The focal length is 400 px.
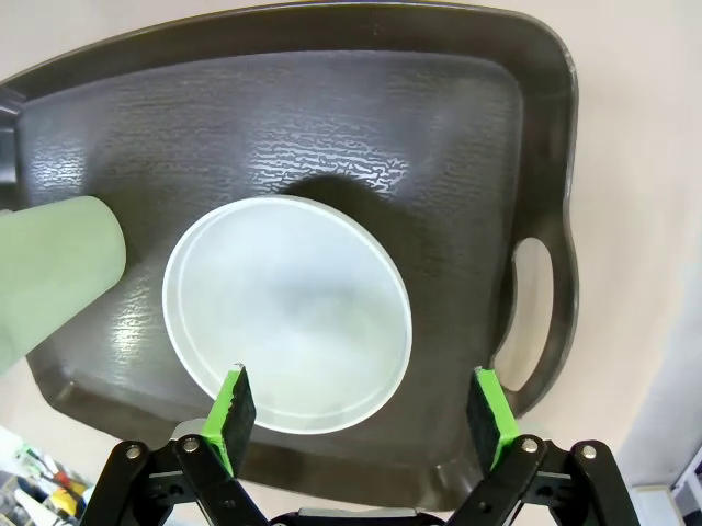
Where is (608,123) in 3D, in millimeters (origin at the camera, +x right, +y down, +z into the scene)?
(131, -75, 165)

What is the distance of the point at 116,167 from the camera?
20.9cm

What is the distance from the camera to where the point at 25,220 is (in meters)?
0.16

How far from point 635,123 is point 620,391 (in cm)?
16.9

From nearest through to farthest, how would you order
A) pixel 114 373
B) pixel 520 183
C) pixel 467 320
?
pixel 520 183, pixel 467 320, pixel 114 373

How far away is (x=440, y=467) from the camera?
249 mm

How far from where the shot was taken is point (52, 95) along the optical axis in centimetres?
20.4

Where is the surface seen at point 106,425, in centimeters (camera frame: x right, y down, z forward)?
(-20.8, 13.2, 27.2)

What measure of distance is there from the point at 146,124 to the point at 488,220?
195 millimetres

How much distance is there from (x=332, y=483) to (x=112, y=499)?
0.20m

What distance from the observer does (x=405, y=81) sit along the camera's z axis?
175mm

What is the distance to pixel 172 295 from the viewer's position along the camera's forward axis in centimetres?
17.4

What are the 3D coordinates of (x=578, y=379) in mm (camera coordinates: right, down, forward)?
(141, 69, 215)

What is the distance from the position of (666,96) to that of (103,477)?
0.28 meters

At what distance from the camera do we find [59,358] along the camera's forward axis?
0.29 meters

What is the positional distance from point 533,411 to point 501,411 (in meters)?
0.15

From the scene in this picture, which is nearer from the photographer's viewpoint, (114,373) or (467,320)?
(467,320)

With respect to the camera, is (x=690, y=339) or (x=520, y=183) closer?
(x=520, y=183)

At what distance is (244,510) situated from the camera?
0.07m

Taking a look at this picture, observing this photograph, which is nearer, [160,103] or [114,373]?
[160,103]

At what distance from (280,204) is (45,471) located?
91.6 cm

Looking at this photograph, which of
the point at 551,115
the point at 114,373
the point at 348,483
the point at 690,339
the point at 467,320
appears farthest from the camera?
the point at 690,339

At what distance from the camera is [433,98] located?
176 millimetres
